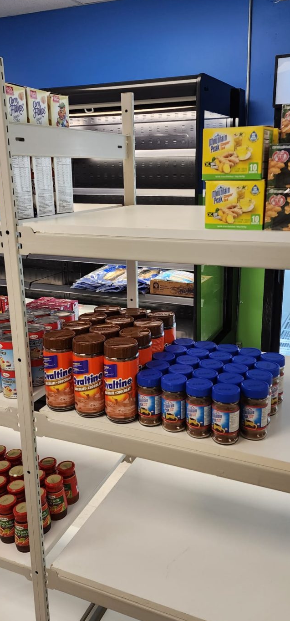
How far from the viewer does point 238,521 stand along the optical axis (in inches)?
65.4

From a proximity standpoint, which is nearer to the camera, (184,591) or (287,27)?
(184,591)

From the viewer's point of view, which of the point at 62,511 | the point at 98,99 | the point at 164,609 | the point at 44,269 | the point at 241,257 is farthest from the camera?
the point at 44,269

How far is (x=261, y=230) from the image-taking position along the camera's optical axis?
1087 millimetres

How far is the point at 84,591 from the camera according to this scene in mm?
1431

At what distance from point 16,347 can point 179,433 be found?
1.64 ft

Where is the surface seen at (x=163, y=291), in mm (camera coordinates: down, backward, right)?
(-139, -3566, 132)

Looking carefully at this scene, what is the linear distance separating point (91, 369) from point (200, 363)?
33cm

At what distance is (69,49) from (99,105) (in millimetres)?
1250

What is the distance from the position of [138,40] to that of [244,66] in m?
0.92

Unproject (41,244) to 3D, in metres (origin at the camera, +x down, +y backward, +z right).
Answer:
(-0.17, -1.27, -0.26)

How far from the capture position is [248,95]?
3.82 meters

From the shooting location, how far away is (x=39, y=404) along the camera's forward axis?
3097 mm

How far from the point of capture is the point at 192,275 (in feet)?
11.9

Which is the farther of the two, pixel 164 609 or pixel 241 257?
pixel 164 609

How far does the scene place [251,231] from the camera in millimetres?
1081

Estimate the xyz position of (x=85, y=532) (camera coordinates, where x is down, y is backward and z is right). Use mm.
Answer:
(737, -1629, -196)

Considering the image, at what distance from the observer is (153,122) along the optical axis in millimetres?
3759

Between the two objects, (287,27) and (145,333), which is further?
(287,27)

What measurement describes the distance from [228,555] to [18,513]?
2.23ft

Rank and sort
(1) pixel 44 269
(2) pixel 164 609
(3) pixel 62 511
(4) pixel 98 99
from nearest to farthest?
1. (2) pixel 164 609
2. (3) pixel 62 511
3. (4) pixel 98 99
4. (1) pixel 44 269

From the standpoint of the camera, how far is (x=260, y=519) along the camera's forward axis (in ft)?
5.45

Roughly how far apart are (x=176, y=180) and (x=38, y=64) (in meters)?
1.85
